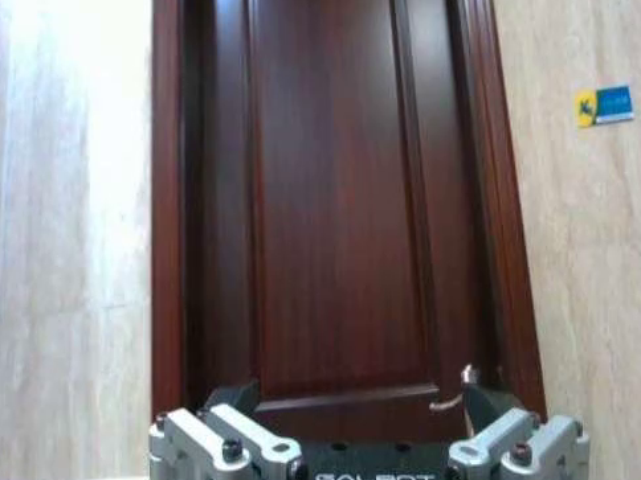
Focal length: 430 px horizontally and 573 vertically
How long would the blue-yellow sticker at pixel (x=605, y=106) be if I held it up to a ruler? 4.8 in
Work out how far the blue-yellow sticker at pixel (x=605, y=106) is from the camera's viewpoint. 37.9 in
